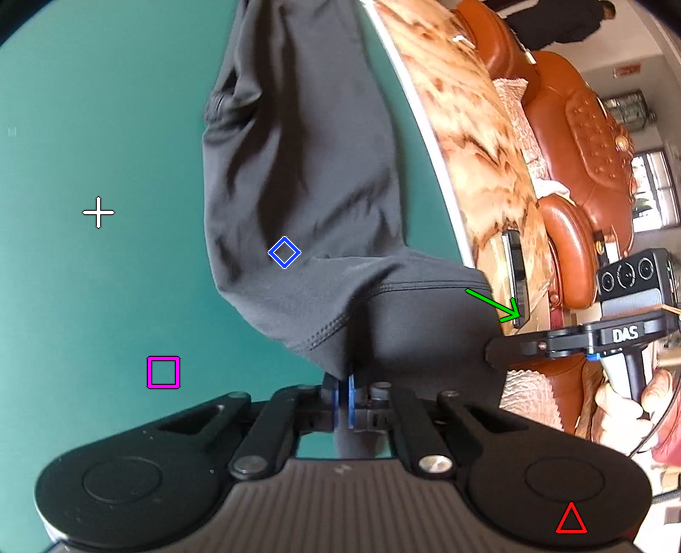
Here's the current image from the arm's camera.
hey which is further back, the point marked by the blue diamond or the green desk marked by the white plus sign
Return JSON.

{"estimate": "point marked by the blue diamond"}

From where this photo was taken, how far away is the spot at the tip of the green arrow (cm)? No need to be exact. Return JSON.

{"estimate_cm": 47}

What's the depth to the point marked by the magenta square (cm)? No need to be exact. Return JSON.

{"estimate_cm": 14}

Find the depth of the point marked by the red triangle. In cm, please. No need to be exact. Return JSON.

{"estimate_cm": 3}

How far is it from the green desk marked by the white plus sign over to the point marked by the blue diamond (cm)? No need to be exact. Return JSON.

{"estimate_cm": 12}

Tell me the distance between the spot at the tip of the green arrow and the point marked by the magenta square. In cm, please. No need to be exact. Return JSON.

{"estimate_cm": 51}

